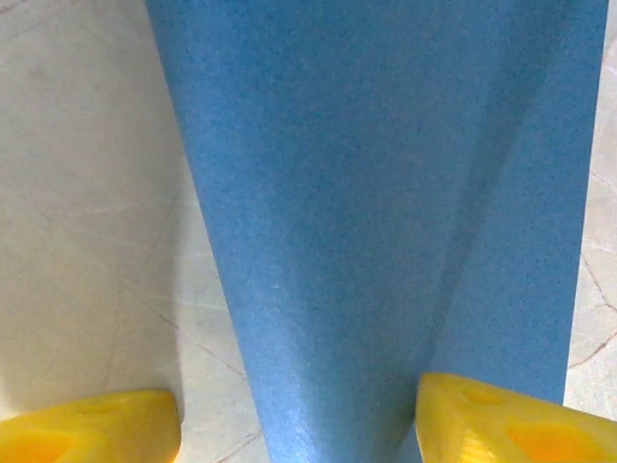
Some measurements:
Find the distance between the blue paper near (387, 171) and the camera. Spell it out.

three inches

If you measured straight from the blue paper near (387, 171) to the bare counter near (25, 171) with a ruler, what would you get? Spell it out.

two inches

Report the depth value at the surface at (304, 159). Spell it out.

three inches

From where this photo was taken, how far away is the surface at (76, 241)? Spell it out.

three inches

